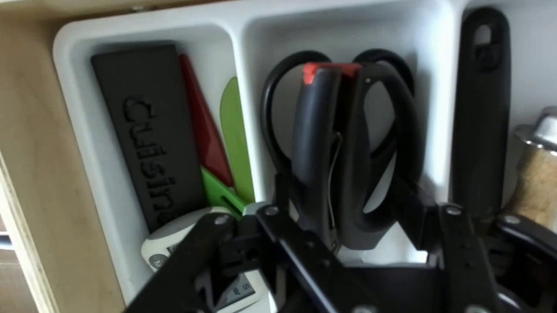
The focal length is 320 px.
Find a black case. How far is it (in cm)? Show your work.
Location: (147, 131)
Endpoints: (131, 49), (188, 212)
Size in the image = √((188 − 131)² + (212 − 49)²) = 173 px
Actual size ≈ 10.4 cm
Distance = focal length × actual size ÷ size in the image = 320 × 10.4 ÷ 173 = 19.2 cm
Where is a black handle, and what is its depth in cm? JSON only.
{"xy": [480, 113], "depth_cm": 16.5}
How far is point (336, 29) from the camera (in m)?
0.167
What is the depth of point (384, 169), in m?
0.184
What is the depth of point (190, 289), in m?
0.084
